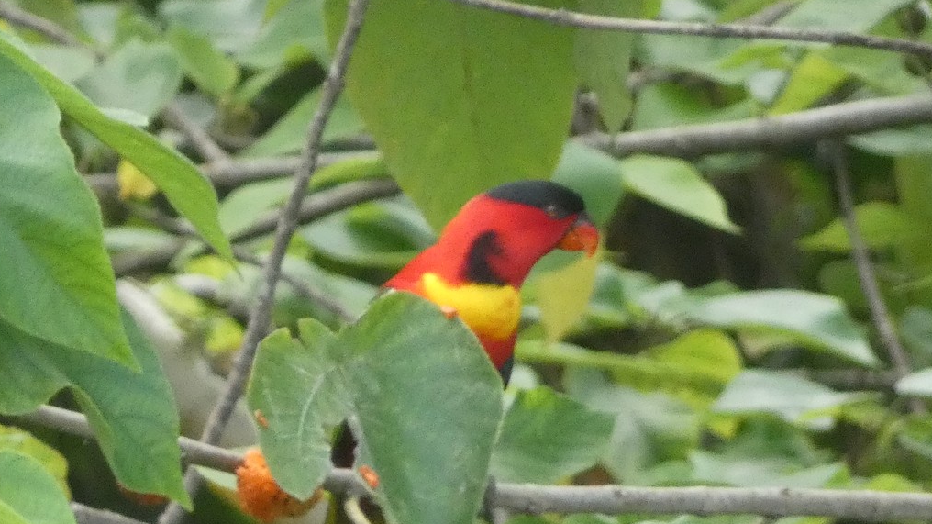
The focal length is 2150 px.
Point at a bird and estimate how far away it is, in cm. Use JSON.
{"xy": [462, 293], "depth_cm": 107.6}
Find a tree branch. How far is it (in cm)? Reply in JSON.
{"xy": [889, 325], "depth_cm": 127.7}
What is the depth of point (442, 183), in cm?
83.0
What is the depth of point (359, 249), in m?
1.253
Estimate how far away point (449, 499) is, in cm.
60.2
